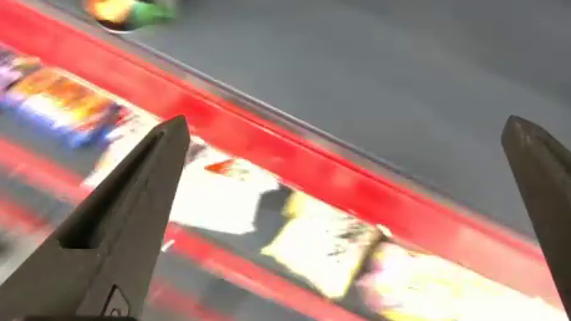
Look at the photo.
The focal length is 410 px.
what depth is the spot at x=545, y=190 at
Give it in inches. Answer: Close to 3.9 in.
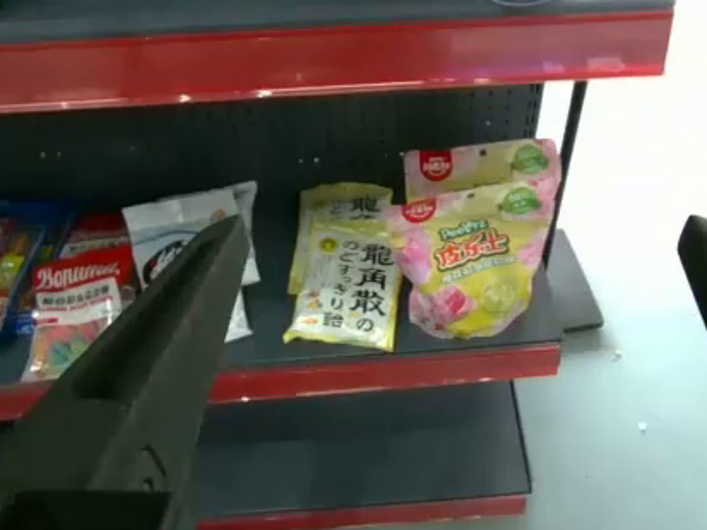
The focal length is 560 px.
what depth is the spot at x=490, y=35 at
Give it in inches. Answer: Close to 13.8 in.
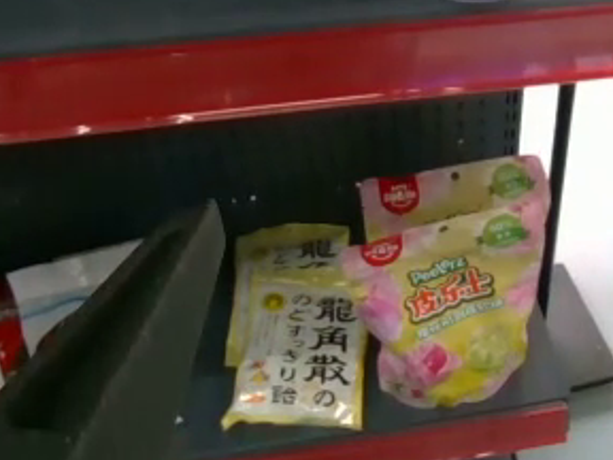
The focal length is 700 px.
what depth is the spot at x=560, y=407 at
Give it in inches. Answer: Close to 26.4 in.
